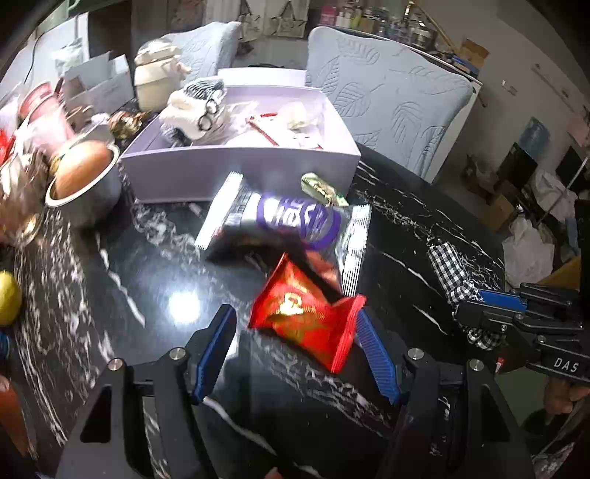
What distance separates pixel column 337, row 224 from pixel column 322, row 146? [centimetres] 18.2cm
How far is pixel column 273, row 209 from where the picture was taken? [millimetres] 136mm
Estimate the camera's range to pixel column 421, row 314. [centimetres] 16.0cm
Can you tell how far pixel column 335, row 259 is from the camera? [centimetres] 13.8cm
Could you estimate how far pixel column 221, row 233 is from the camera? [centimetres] 14.8cm
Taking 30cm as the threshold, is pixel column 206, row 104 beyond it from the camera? no
